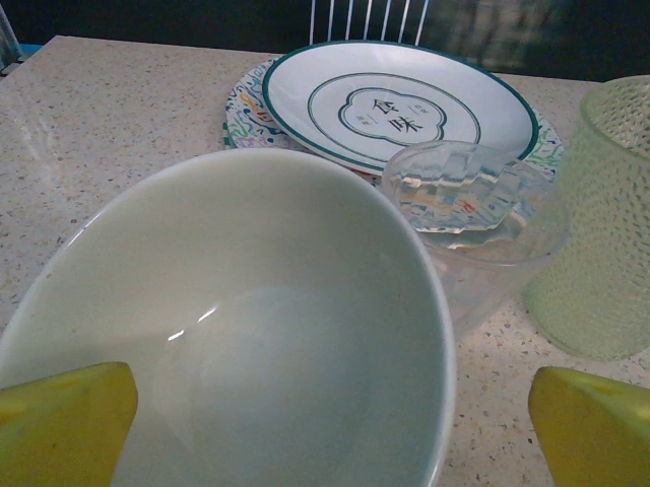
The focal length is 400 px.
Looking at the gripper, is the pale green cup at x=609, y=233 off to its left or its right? Easy: right.
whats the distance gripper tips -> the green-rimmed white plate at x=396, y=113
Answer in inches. It measures 10.3 in.
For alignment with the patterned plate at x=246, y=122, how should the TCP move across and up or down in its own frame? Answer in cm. The alignment correction needed for the patterned plate at x=246, y=122 in the end effector's frame is 6.1 cm to the left and 2.2 cm up.
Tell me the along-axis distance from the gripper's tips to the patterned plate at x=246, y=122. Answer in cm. About 22.0 cm along the axis.
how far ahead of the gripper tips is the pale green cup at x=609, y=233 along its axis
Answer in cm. The pale green cup at x=609, y=233 is 7.3 cm ahead.
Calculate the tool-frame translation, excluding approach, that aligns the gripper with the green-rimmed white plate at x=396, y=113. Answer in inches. The gripper should go 2.0 in to the right and 0.9 in up.
